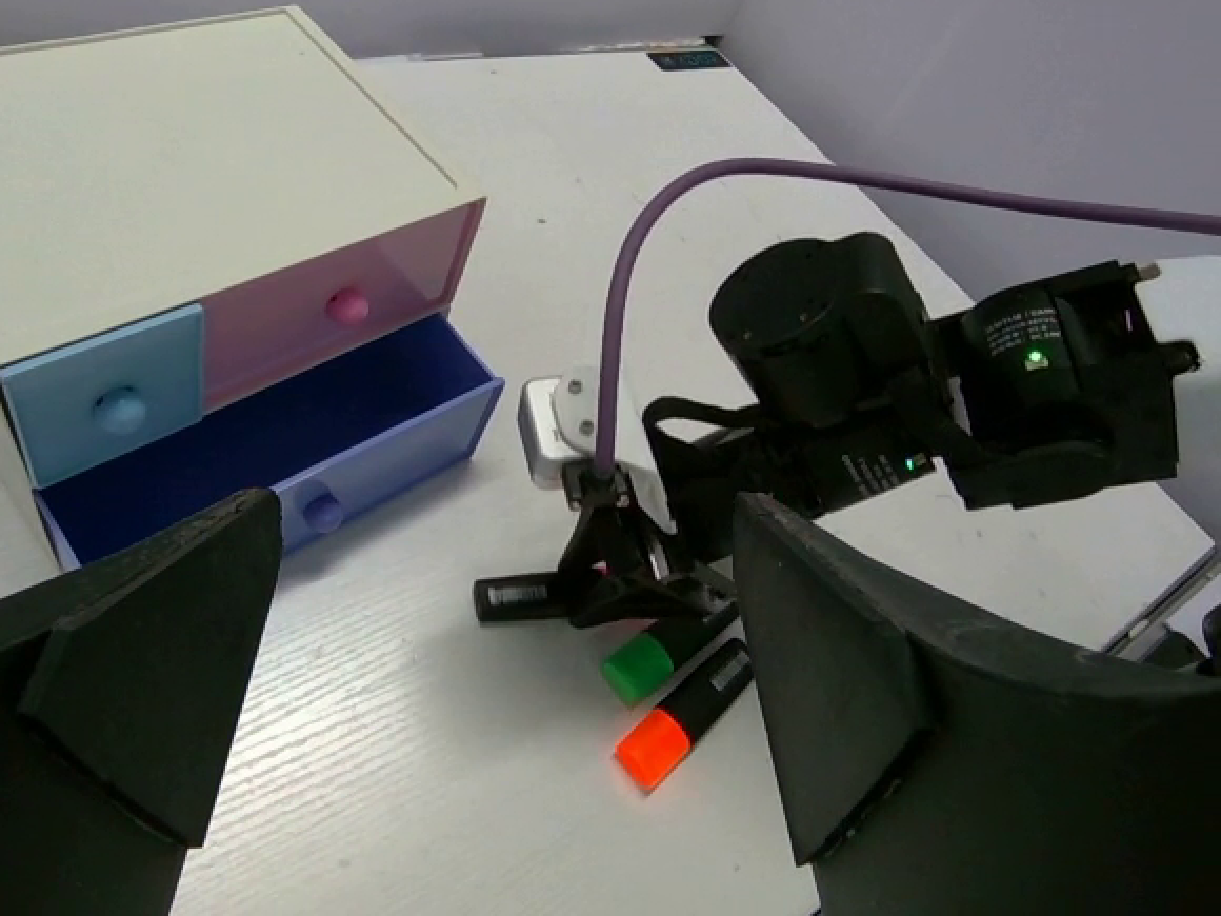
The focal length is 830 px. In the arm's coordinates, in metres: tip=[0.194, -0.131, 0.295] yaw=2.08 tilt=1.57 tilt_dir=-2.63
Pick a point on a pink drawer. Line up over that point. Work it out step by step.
Pink drawer: at (287, 321)
Where the gripper would land: (319, 852)
Gap right in the picture ~ -0.061 m
Gap up in the picture ~ 0.190 m
Picture right, in the arm's axes = (cos(yaw), sin(yaw)) = (cos(2.08), sin(2.08)) = (-0.487, 0.873)
Picture up, in the arm's axes = (-sin(yaw), cos(yaw)) = (-0.873, -0.487)
Move = gap right * picture right + gap up * picture up = -0.061 * (-0.487, 0.873) + 0.190 * (-0.873, -0.487) = (-0.136, -0.146) m
Goal = tip + move = (0.194, -0.131) + (-0.136, -0.146) = (0.058, -0.277) m
Distance to move = sqrt((-0.136)**2 + (-0.146)**2) = 0.200 m
Already lined up (within 0.02 m)? 0.200 >= 0.02, so no
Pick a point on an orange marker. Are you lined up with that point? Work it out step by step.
Orange marker: at (689, 710)
Where the gripper would land: (319, 852)
Gap right in the picture ~ 0.178 m
Gap up in the picture ~ 0.077 m
Picture right, in the arm's axes = (cos(yaw), sin(yaw)) = (cos(2.08), sin(2.08)) = (-0.487, 0.873)
Picture up, in the arm's axes = (-sin(yaw), cos(yaw)) = (-0.873, -0.487)
Move = gap right * picture right + gap up * picture up = 0.178 * (-0.487, 0.873) + 0.077 * (-0.873, -0.487) = (-0.154, 0.118) m
Goal = tip + move = (0.194, -0.131) + (-0.154, 0.118) = (0.040, -0.013) m
Distance to move = sqrt((-0.154)**2 + 0.118**2) = 0.194 m
Lined up (within 0.02 m)? 0.194 >= 0.02, so no
